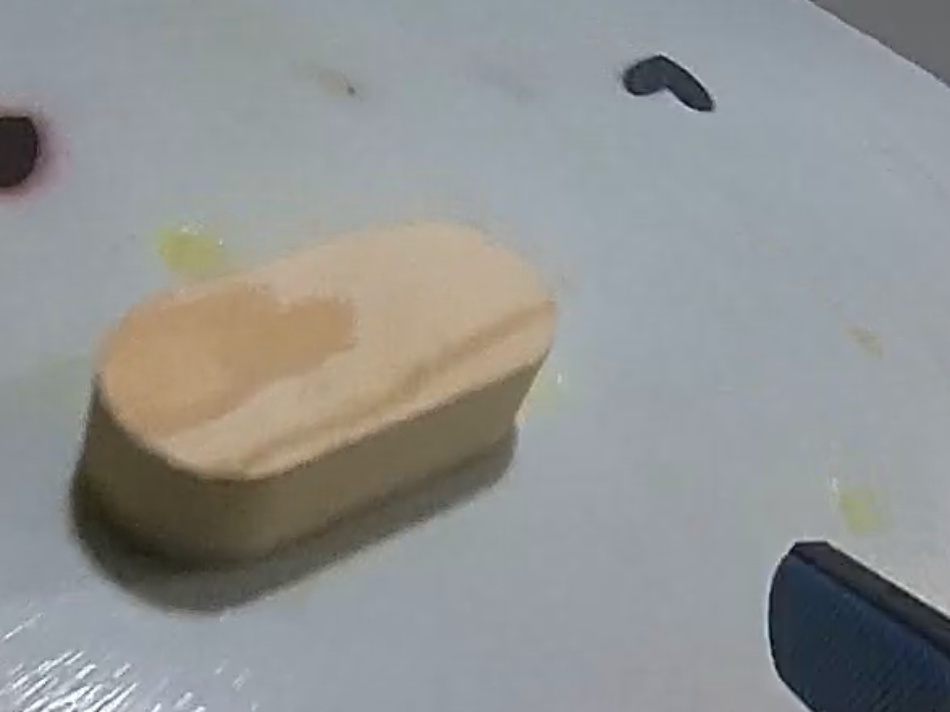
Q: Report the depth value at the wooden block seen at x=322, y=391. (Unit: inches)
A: around 7.6 inches
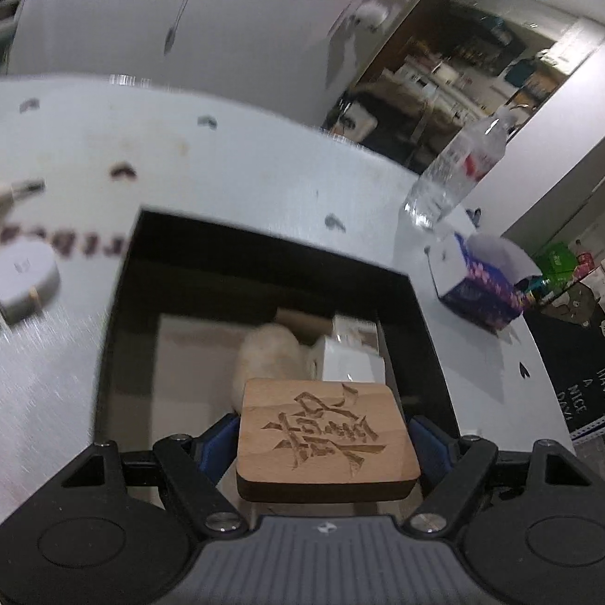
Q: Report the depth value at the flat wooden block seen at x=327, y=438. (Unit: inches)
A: around 4.9 inches
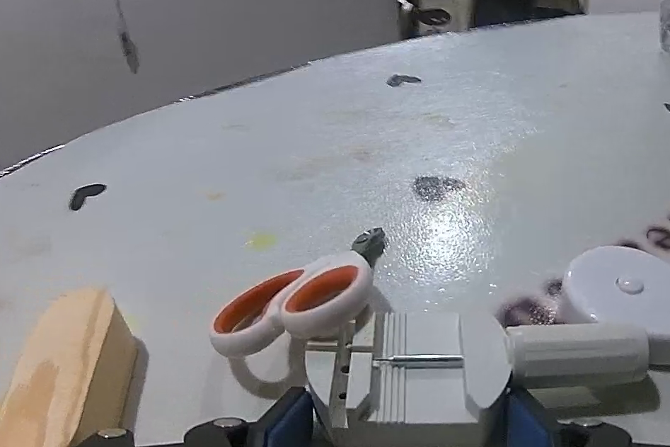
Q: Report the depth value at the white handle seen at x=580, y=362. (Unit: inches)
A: around 5.8 inches
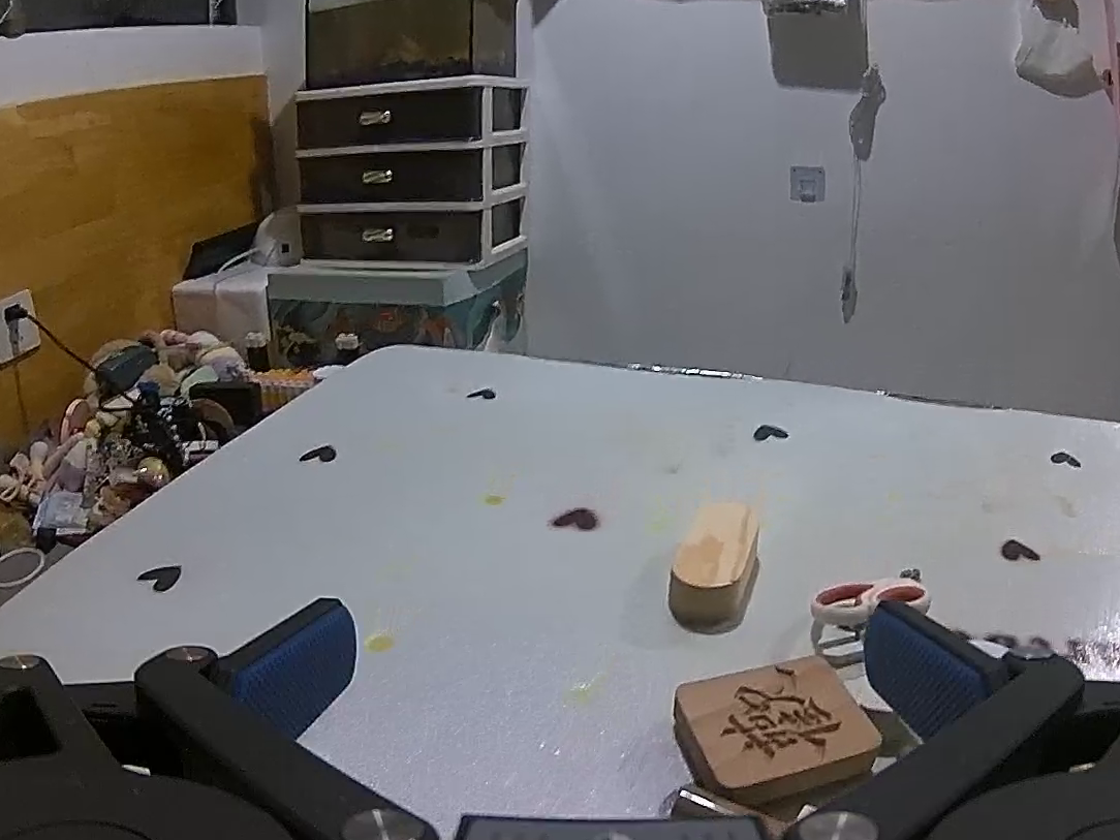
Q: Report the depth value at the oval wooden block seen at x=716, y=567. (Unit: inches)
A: around 15.8 inches
